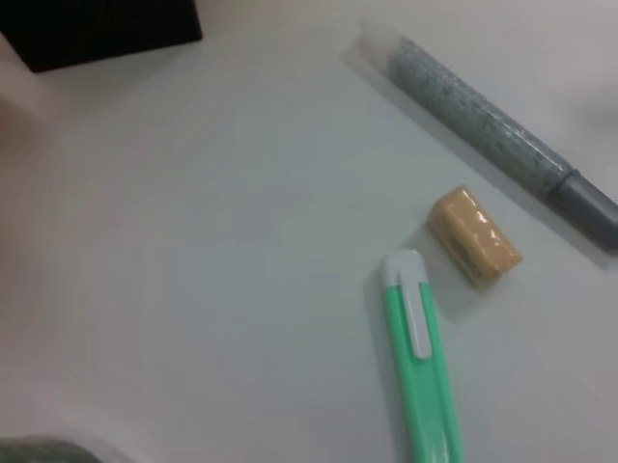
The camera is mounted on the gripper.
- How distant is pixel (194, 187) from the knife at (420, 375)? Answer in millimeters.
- 105 mm
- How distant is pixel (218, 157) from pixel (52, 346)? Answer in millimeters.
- 89 mm
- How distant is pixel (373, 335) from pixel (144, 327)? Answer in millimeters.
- 79 mm
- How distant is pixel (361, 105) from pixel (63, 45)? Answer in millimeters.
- 116 mm
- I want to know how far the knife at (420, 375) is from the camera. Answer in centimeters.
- 18.5 cm
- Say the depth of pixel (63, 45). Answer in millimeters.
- 225 mm
